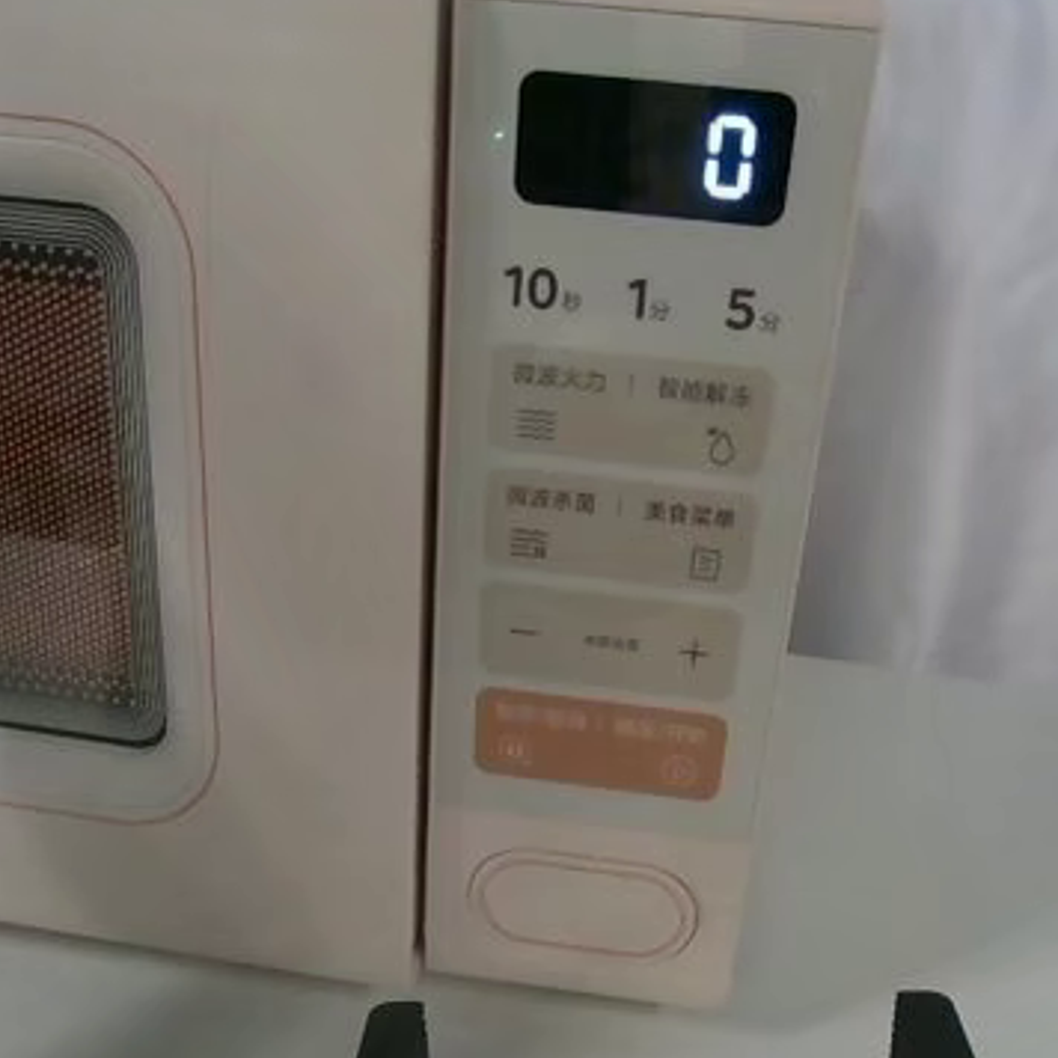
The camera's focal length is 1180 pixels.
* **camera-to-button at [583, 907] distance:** 0.295 m
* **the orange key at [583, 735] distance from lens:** 0.275 m
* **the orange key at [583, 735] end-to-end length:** 0.059 m
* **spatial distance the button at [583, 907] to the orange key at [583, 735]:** 0.049 m
